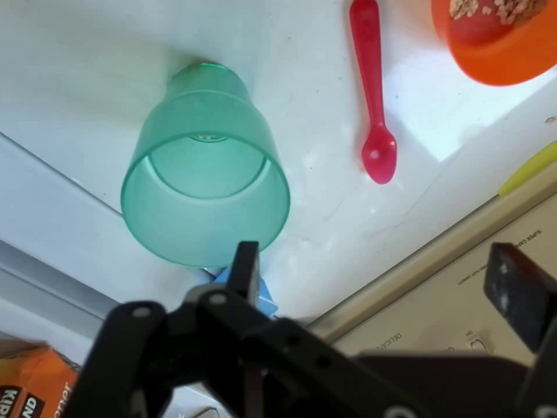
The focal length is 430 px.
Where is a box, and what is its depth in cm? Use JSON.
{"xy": [33, 374], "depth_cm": 42.6}
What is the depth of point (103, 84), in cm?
31.4
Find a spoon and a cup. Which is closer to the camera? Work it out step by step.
Spoon: pixel (371, 76), depth ≈ 33.3 cm
Cup: pixel (207, 168), depth ≈ 29.6 cm
Depths: 29.6 < 33.3
Closer: cup
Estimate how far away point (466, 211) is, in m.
0.457
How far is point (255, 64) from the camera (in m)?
0.322
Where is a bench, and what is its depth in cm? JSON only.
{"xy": [312, 35], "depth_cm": 31.7}
